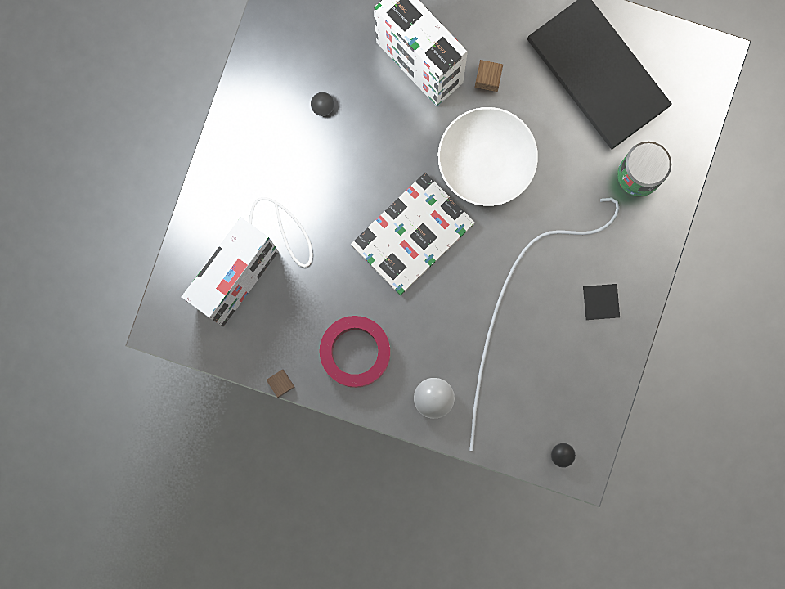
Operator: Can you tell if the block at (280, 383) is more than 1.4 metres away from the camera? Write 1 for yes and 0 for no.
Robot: 1
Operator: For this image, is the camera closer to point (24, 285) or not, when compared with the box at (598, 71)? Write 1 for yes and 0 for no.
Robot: 0
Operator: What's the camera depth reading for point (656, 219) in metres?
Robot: 2.70
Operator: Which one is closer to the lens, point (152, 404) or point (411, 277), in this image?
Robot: point (411, 277)
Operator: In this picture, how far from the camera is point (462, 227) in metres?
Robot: 2.68
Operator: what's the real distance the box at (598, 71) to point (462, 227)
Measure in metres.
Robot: 0.35
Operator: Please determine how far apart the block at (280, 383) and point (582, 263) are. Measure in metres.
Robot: 0.54
